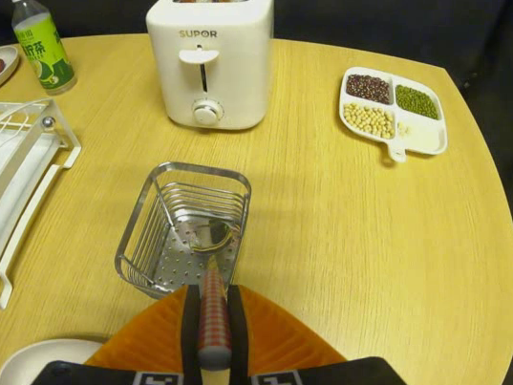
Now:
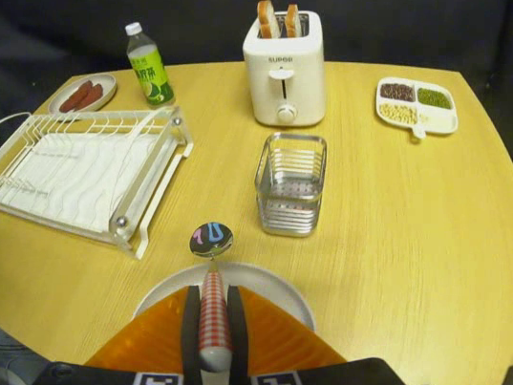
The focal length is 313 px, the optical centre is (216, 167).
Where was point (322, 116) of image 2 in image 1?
[261, 116]
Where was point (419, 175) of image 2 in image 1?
[390, 217]
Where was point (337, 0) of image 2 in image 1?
out of view
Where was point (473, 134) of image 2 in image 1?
[461, 155]
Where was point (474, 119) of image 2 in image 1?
[462, 134]
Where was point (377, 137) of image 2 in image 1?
[337, 152]
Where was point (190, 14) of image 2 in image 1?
out of view
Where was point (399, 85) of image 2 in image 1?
[372, 79]
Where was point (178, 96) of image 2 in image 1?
[80, 77]
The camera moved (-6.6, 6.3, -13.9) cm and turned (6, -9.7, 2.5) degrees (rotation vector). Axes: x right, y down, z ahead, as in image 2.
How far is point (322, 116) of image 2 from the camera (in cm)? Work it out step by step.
In image 1: (261, 116)
Lens distortion: too large to triangulate
Depth ≈ 48.4 cm
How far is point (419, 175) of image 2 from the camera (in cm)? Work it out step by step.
In image 1: (390, 217)
Lens distortion: too large to triangulate
Depth ≈ 37.3 cm
